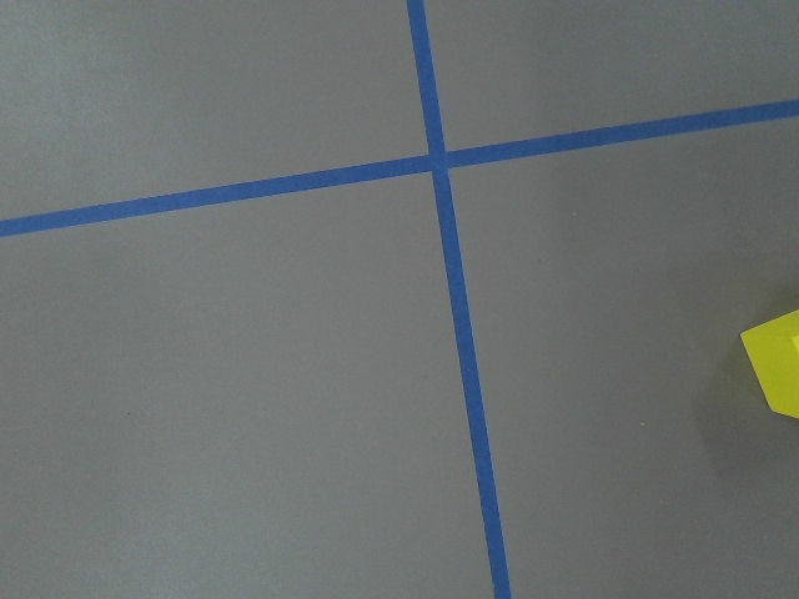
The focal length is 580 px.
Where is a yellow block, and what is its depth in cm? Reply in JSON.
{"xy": [772, 342], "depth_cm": 31.2}
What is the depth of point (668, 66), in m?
0.345
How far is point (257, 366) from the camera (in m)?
0.353
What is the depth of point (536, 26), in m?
0.348
